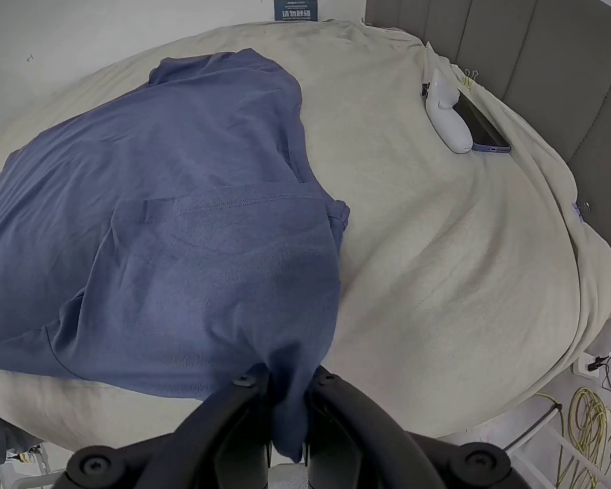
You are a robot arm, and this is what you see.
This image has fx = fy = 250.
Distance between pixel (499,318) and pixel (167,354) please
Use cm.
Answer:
23.7 cm.
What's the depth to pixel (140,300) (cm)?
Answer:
15.5 cm.
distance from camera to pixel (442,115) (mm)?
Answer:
260 mm.
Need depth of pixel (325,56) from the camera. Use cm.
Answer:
39.3 cm.
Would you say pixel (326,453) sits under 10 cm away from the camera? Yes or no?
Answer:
Yes.
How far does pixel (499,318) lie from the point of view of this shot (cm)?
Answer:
14.7 cm.
